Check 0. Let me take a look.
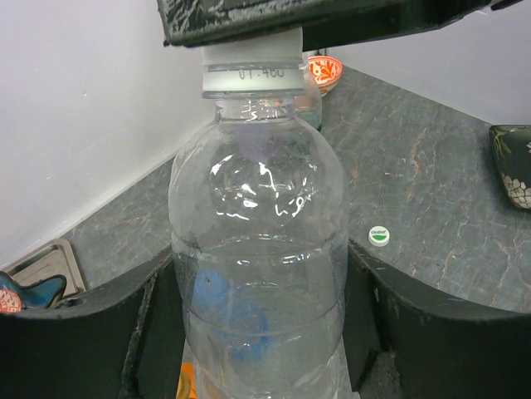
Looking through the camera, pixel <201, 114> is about 75.8cm away.
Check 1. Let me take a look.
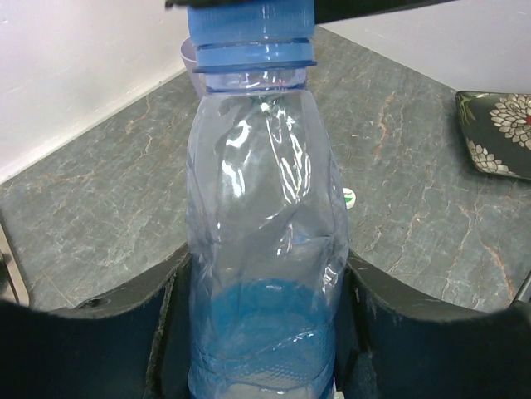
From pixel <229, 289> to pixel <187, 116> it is 59.0cm.
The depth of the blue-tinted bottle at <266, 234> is 7.9cm.
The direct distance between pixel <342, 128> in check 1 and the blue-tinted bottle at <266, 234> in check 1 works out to 54.4cm.
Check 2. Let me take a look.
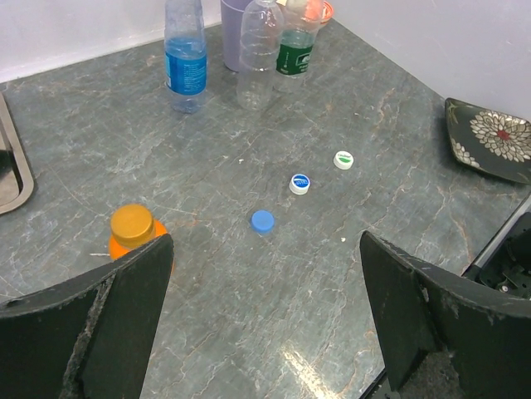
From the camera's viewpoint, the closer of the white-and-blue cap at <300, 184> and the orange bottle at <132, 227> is the orange bottle.
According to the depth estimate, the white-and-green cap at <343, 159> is 55.2cm from the camera.
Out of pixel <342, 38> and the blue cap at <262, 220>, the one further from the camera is pixel <342, 38>.
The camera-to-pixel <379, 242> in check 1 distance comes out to 46.6cm.
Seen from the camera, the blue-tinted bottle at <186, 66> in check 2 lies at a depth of 48.4cm.
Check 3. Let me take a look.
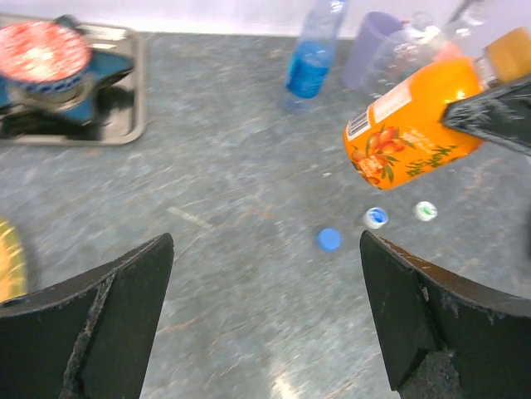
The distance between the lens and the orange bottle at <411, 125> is 20.3cm.
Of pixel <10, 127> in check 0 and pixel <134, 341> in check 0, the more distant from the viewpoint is pixel <10, 127> in check 0.
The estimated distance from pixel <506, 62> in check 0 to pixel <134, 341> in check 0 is 76.1cm.
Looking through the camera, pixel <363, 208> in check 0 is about 56.7cm away.
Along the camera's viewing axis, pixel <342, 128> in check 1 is 58.8cm out.
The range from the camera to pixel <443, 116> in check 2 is 68.6cm.
